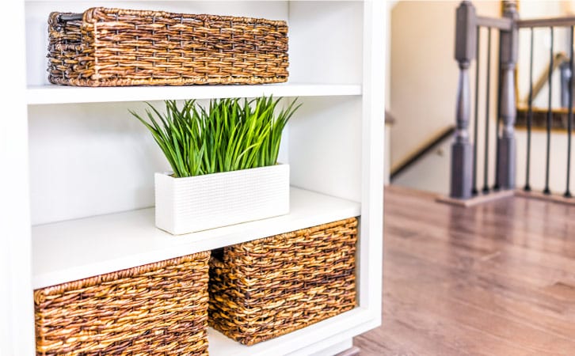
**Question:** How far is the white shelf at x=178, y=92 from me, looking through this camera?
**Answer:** Approximately 1.68 metres.

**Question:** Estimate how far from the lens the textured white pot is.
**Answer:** Close to 1.82 metres.

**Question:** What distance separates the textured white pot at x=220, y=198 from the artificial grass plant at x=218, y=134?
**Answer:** About 0.12 metres.

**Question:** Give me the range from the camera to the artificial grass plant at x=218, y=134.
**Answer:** Around 1.82 metres.

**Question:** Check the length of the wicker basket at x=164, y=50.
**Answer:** 0.41 metres, roughly.

